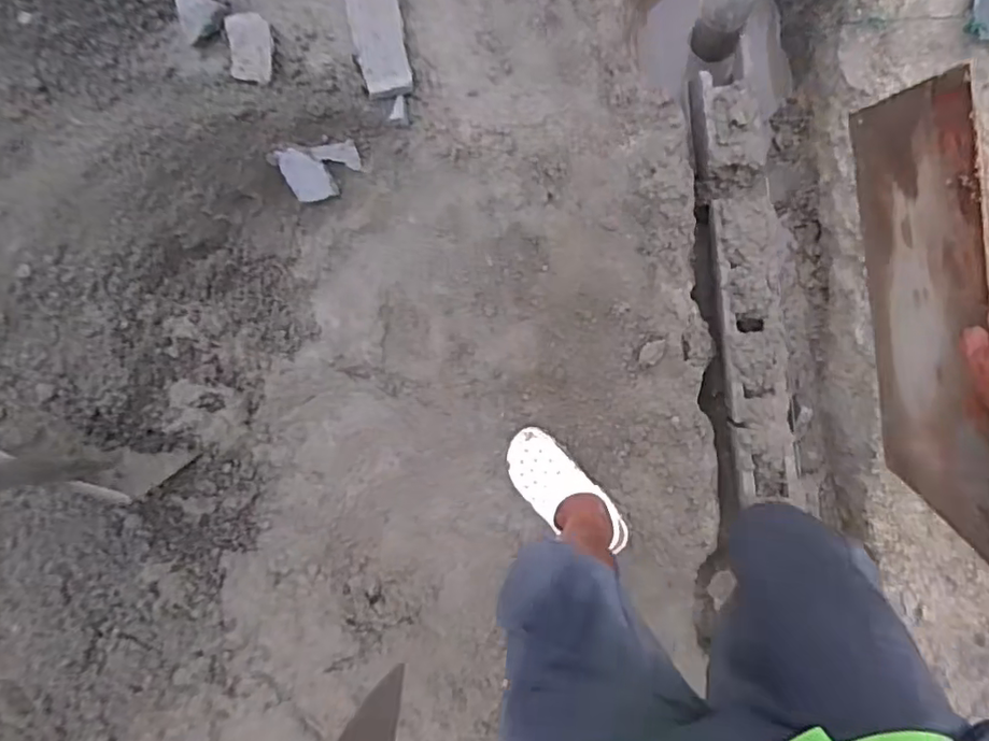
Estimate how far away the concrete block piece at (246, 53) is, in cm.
113.0
